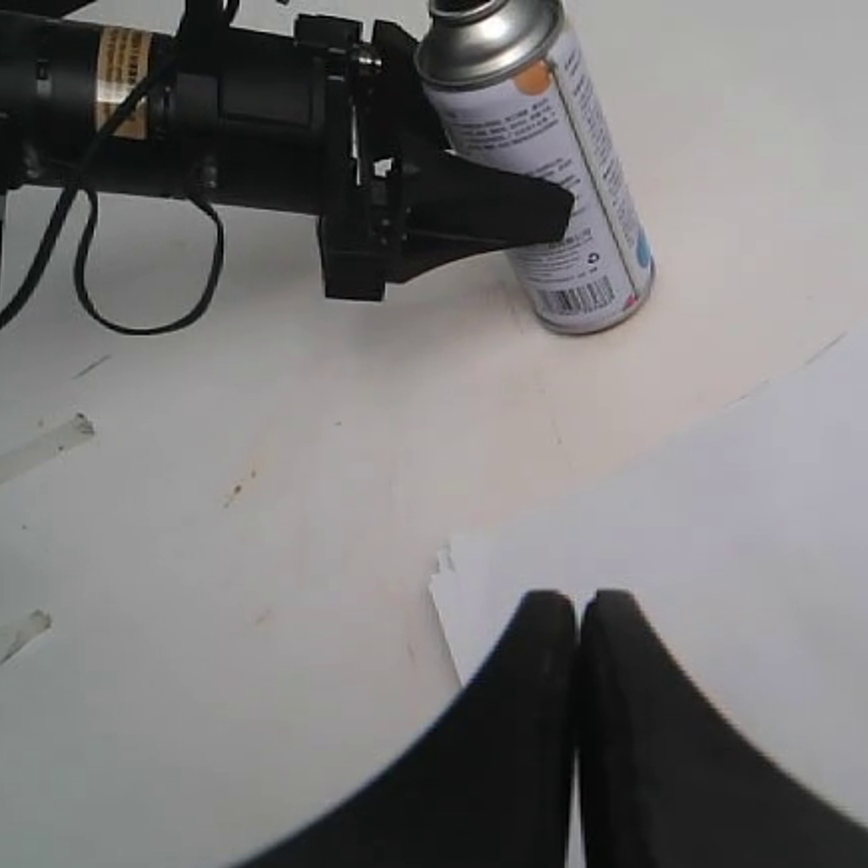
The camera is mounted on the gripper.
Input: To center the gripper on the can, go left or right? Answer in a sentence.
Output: Compared with the jaws, the can is off to the left.
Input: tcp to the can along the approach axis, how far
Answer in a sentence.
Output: The axial distance from the jaws to the can is 0.255m.
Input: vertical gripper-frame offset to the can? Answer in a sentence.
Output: From the hand camera's perspective, the can is offset from the gripper centerline by 0.072m up.
